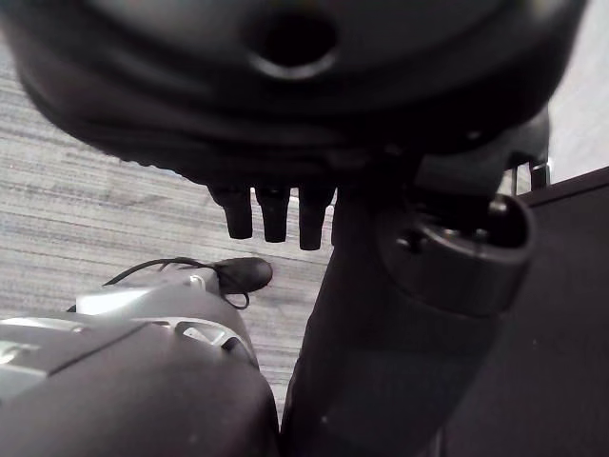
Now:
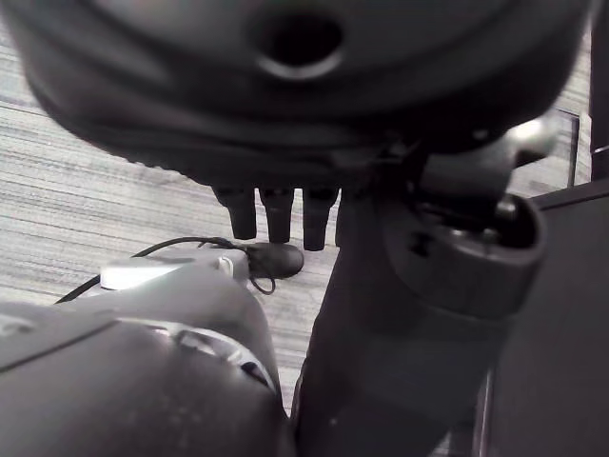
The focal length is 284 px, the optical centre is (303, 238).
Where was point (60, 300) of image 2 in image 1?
hidden
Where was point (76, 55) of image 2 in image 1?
on the gripper
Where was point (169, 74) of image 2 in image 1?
on the gripper
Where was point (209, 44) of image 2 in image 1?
on the gripper
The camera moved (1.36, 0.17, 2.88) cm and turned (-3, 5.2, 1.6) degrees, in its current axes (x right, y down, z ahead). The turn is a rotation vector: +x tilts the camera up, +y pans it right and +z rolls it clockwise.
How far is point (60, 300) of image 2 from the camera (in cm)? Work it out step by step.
In image 1: hidden, so can't triangulate
Depth by eye: about 29.5 cm
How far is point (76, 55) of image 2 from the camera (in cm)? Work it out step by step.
In image 1: it moves with the camera, so can't triangulate
Depth by eye: about 3.6 cm
